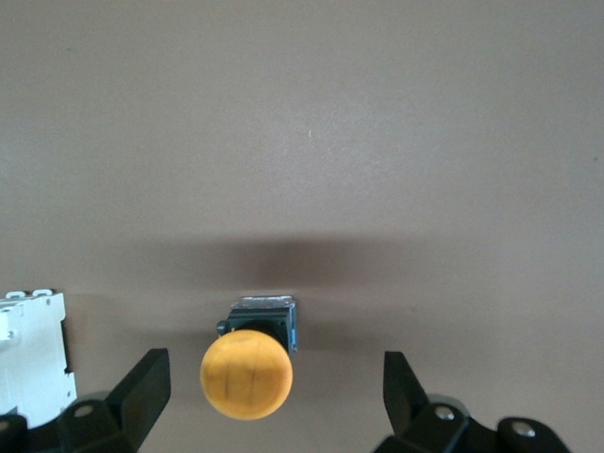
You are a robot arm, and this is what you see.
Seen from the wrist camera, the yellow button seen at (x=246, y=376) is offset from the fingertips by 13mm left.
